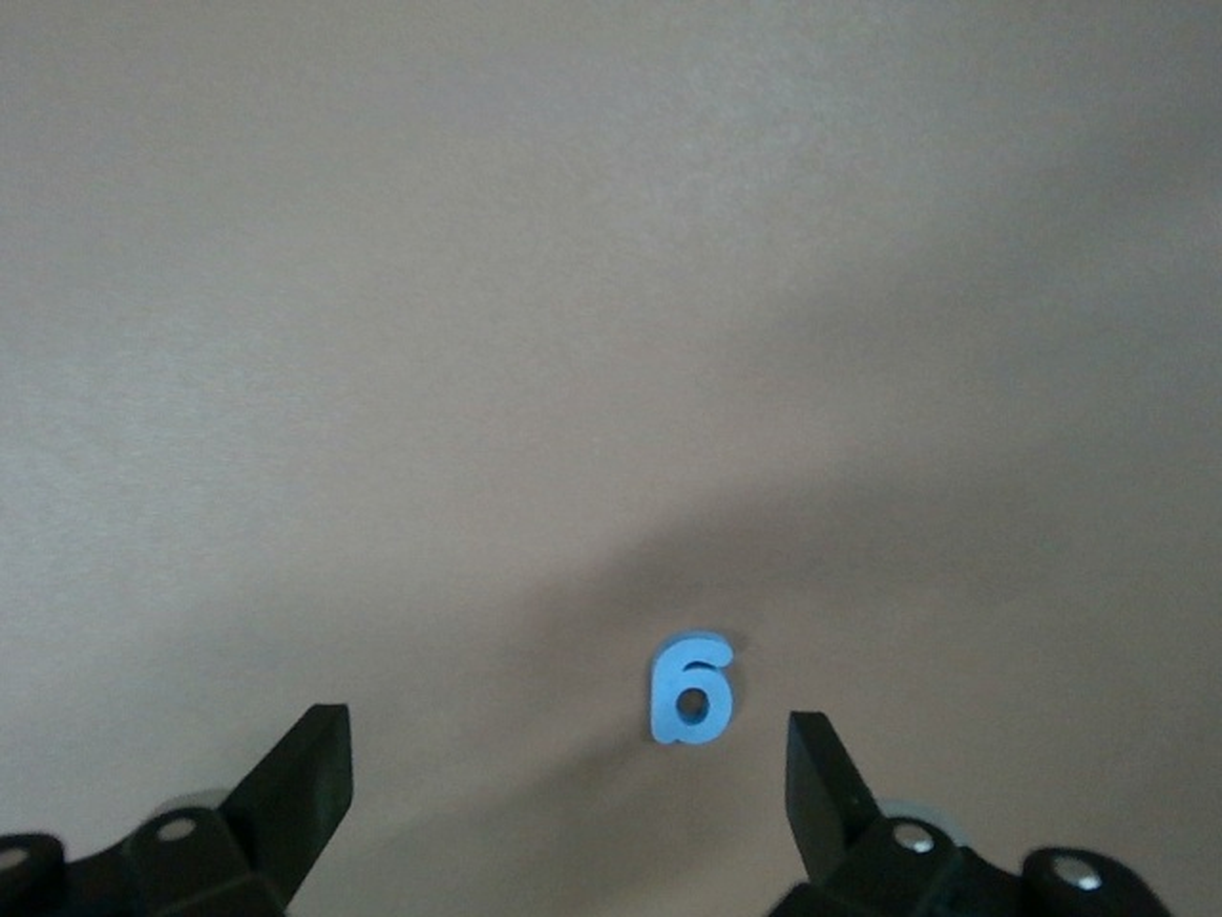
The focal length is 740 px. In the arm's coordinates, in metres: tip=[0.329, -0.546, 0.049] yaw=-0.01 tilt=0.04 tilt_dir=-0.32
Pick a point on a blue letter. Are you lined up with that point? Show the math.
Blue letter: pixel (694, 698)
Where the gripper would land: (576, 653)
Error right in the picture ≈ 0.036 m
Error up in the picture ≈ -0.015 m
Picture right, in the arm's axes = (cos(yaw), sin(yaw)) = (cos(-0.01), sin(-0.01)) = (1.000, -0.010)
Picture up, in the arm's axes = (-sin(yaw), cos(yaw)) = (0.010, 1.000)
Move = error right × picture right + error up × picture up = 0.036 × (1.000, -0.010) + (-0.015) × (0.010, 1.000) = (0.036, -0.015) m
Goal = tip + move = (0.329, -0.546) + (0.036, -0.015) = (0.365, -0.561) m
Distance to move = √(0.036² + (-0.015)²) = 0.039 m
Lined up (within 0.02 m)? 0.039 ≥ 0.02, so no
